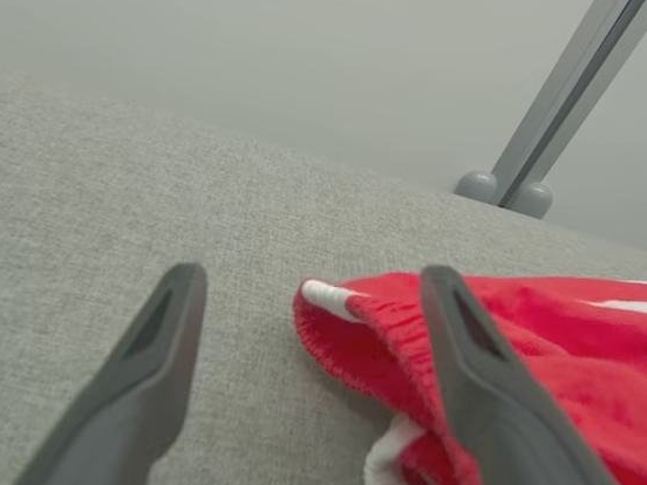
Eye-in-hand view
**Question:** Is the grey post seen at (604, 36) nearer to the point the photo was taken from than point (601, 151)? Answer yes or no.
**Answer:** Yes

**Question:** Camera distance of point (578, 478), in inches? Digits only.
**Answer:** 2.5

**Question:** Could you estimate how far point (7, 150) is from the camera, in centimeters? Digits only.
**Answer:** 22.0

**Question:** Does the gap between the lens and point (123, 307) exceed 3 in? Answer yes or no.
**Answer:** Yes

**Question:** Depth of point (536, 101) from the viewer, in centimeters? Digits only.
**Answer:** 55.4

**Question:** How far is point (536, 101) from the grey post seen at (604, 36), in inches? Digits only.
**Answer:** 3.2

